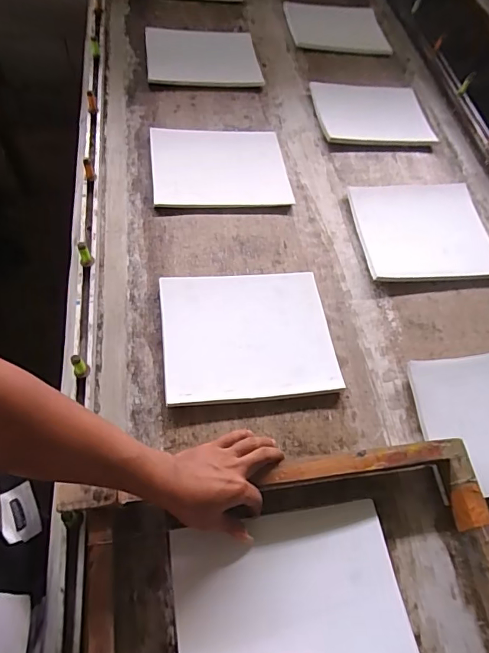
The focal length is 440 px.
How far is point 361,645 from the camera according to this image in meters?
0.525

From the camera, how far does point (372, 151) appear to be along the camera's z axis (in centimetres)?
93.4

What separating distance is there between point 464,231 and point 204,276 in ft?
1.665

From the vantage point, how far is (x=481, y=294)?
798mm

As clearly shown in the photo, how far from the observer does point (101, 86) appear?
0.879 meters

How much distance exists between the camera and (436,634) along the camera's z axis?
1.840ft

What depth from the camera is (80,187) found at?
0.769 meters

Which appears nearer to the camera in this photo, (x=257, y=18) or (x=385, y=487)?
(x=385, y=487)

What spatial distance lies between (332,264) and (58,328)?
1183mm

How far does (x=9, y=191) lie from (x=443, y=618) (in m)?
1.603

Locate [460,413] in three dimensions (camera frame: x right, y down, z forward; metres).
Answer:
(0.334, 0.130, 0.685)

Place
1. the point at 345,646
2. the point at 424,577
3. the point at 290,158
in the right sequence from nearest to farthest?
the point at 345,646 → the point at 424,577 → the point at 290,158

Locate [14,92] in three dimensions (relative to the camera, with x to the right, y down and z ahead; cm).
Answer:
(-74.2, -76.1, 140.1)

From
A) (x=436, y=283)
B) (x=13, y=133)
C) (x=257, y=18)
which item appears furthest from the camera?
(x=13, y=133)

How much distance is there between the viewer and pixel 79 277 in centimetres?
68.5

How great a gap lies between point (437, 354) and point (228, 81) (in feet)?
2.364

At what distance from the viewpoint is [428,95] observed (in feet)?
3.432

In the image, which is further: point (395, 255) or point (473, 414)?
point (395, 255)

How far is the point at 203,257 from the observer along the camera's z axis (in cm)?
77.5

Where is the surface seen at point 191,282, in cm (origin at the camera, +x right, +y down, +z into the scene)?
(-8.7, -7.6, 72.8)

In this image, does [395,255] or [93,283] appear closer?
[93,283]

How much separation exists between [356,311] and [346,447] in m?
0.234

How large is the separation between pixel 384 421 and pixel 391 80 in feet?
2.787
